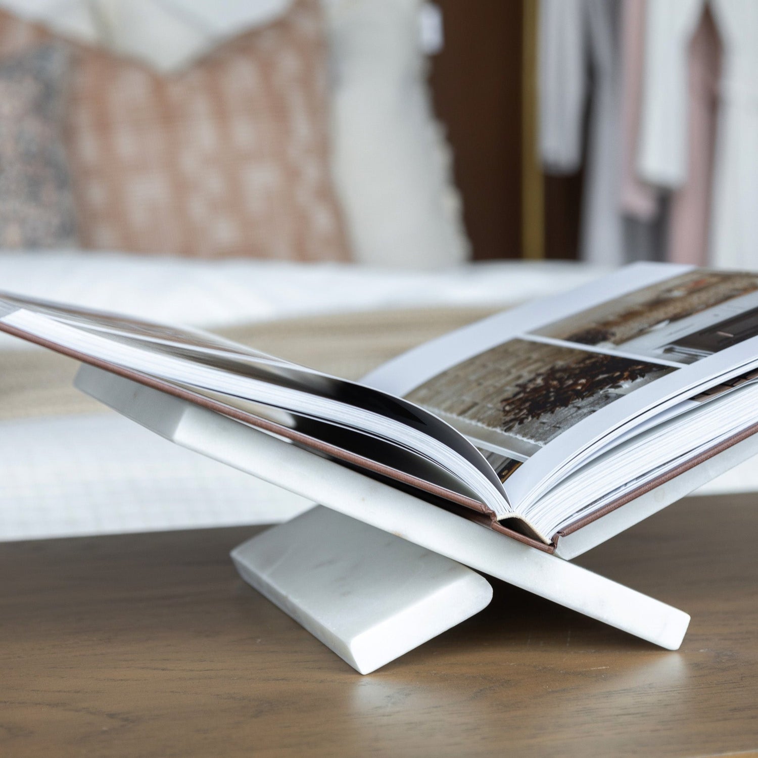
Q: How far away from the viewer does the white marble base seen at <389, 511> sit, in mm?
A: About 608 millimeters from the camera.
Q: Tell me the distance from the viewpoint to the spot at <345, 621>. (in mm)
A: The camera is 628 millimeters from the spot at <345, 621>.
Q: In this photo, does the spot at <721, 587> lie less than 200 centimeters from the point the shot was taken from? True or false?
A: True
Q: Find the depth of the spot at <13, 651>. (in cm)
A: Roughly 65 centimeters from the viewpoint.
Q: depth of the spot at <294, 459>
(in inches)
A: Roughly 24 inches.
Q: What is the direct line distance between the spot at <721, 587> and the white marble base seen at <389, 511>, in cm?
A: Just about 21 centimeters.
